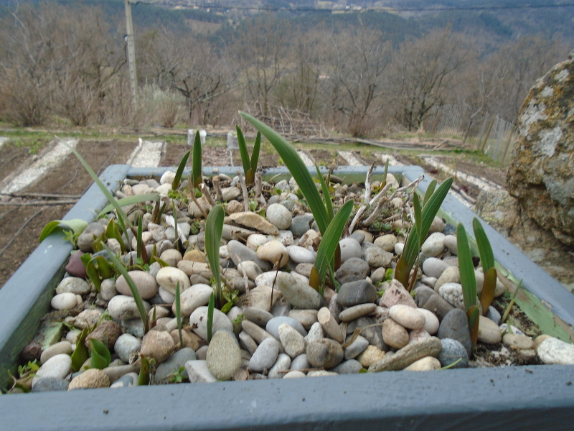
1. I'm curious how long the large speckled rock near (90, 380) is. I need it in centimeters.
3.6 cm
2. Give your best guess for how wide the round stone near (223, 355) is. I need it in centimeters.
3.2 cm
3. Of the small green seedling near (245, 156) and the pointed green leaf near (295, 172), which lies nearer to the camera?
the pointed green leaf
4. What is the length of the round stone near (223, 355) at its widest or tallest, whichever is longer, in centimeters?
4.7 cm
5. longest dimension the small green seedling near (245, 156)
I need it in centimeters.
9.2 cm
